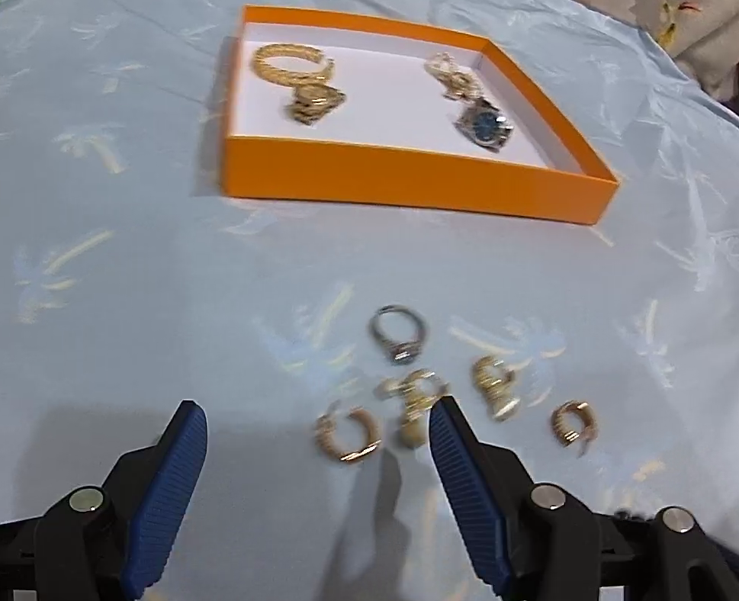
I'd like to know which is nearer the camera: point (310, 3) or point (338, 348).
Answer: point (338, 348)
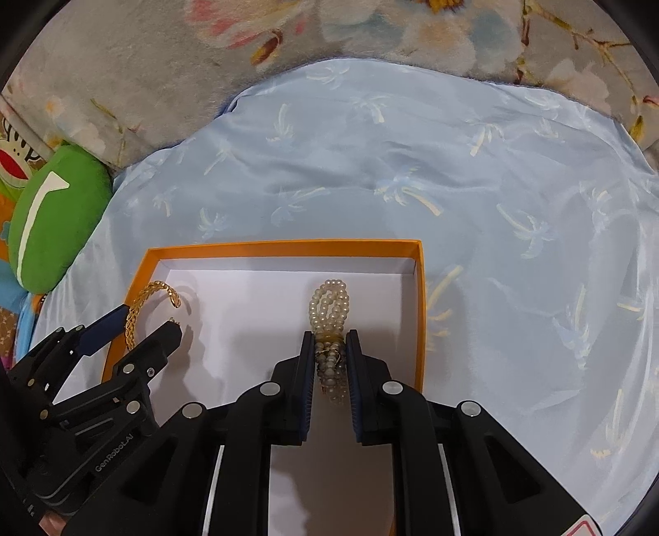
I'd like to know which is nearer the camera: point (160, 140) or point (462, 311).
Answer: point (462, 311)
